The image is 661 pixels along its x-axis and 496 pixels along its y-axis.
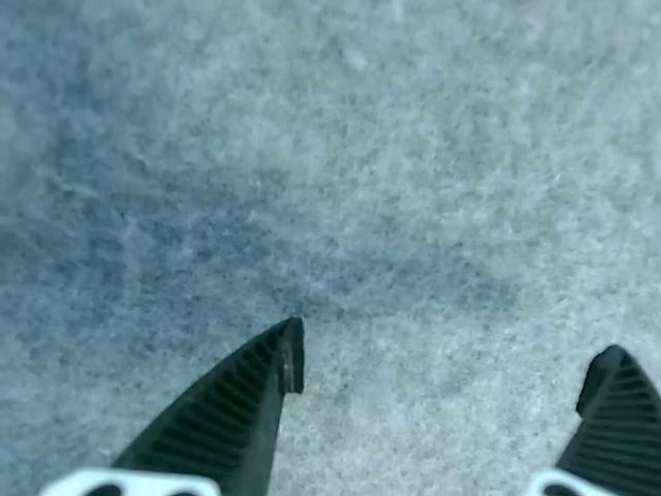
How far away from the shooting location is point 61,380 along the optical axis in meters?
0.132

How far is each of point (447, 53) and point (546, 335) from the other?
0.091 metres

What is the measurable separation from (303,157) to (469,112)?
0.168 feet

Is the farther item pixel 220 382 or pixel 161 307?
pixel 161 307

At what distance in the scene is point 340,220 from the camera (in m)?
0.136

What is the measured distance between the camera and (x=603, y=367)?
0.327 feet

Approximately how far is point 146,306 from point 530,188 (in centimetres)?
11.8

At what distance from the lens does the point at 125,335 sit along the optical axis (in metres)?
0.133

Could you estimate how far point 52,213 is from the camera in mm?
129

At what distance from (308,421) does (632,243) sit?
0.114m

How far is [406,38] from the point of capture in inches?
5.35

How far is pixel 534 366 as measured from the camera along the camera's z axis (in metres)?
0.146

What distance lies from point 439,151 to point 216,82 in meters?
0.067

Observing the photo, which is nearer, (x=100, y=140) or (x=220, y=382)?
(x=220, y=382)

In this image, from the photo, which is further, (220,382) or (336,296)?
(336,296)

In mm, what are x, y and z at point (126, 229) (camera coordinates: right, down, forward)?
(-56, -4, 132)

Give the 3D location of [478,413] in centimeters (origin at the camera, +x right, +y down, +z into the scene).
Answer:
(4.7, 5.2, 14.5)

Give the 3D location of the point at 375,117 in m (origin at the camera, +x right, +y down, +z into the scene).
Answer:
(0.014, -0.037, 0.136)

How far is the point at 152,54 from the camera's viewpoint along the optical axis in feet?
0.425

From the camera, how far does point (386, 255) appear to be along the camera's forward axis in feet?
0.453

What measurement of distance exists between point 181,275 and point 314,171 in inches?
1.90
